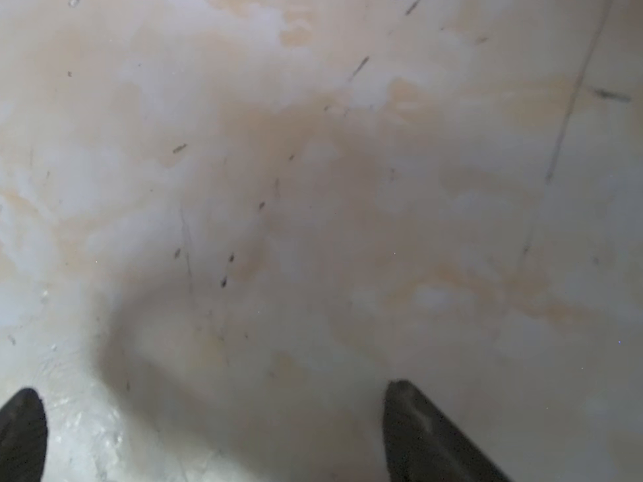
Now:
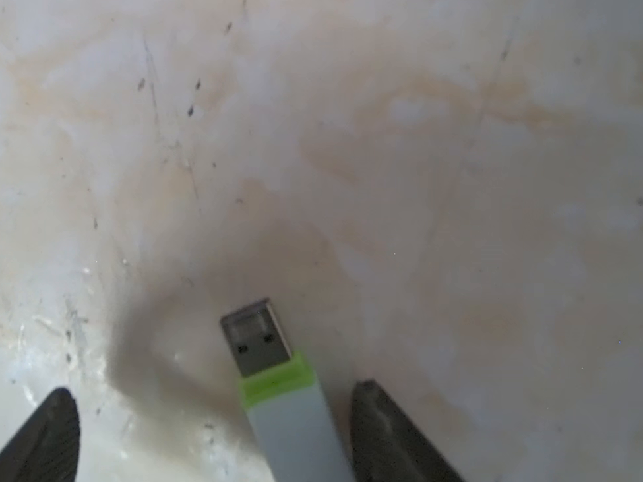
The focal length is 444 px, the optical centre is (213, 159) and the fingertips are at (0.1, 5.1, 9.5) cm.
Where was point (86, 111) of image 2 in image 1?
[123, 275]
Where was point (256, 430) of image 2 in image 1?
out of view
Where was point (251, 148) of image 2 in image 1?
[282, 322]
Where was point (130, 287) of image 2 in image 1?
[160, 453]
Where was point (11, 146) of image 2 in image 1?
[49, 303]
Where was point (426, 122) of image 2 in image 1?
[452, 310]
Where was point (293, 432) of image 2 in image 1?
out of view
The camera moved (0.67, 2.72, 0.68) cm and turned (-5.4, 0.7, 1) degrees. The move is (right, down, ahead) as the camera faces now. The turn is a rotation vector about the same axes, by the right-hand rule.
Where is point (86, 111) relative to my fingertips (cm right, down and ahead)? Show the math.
Same point in image 1: (123, 275)
Lens distortion: small, but non-square pixels can throw off triangulation
Depth by eye: about 10.4 cm
Right of the camera = (x - centre x) * depth / focal length = (86 - 213) * 10.4 / 444 = -3.0 cm
Down from the camera = (y - centre y) * depth / focal length = (111 - 159) * 10.4 / 444 = -1.1 cm
From the fingertips = (right, down, depth) - fingertips = (-3.0, -1.1, 10.4) - (0.1, 5.1, 9.5) = (-3.1, -6.2, 0.9) cm
Would closing now pinch that exact spot? no
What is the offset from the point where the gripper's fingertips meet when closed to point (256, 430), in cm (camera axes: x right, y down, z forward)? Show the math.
Same point in image 1: out of view, so can't triangulate
Depth by eye: about 9.5 cm
Right of the camera: about 0.9 cm
Down from the camera: about 5.4 cm
From the fingertips = (right, down, depth) - fingertips = (0.9, 5.4, 9.5) - (0.1, 5.1, 9.5) = (0.8, 0.3, 0.0) cm
Would closing now pinch that exact spot? yes
